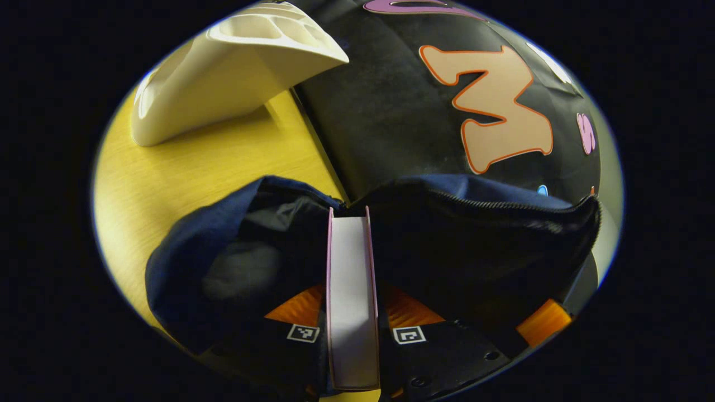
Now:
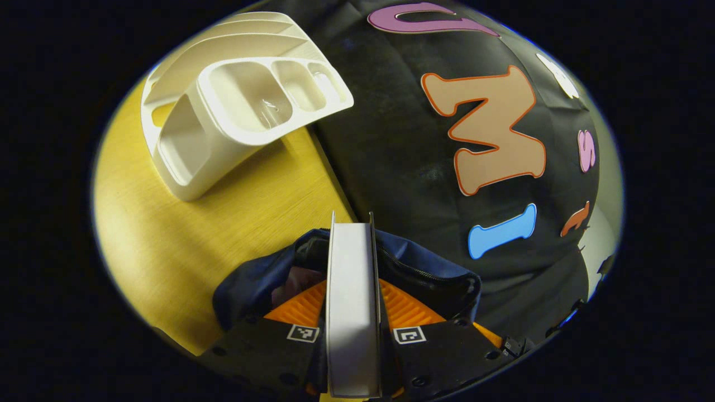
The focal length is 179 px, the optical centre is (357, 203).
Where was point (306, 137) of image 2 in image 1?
[295, 112]
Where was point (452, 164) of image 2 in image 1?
[459, 137]
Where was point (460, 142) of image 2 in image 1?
[465, 112]
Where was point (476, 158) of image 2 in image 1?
[484, 131]
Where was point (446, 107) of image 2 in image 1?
[448, 76]
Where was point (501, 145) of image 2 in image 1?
[508, 117]
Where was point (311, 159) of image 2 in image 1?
[299, 135]
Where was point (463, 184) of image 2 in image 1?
[472, 160]
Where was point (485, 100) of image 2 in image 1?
[485, 72]
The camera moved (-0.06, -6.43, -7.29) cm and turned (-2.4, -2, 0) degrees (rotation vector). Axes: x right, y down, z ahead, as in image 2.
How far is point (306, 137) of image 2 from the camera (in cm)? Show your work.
Match in image 1: (295, 112)
Lens distortion: too large to triangulate
Estimated depth ≈ 40.7 cm
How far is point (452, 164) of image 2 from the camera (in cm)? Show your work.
Match in image 1: (459, 137)
Lens distortion: too large to triangulate
Estimated depth ≈ 35.6 cm
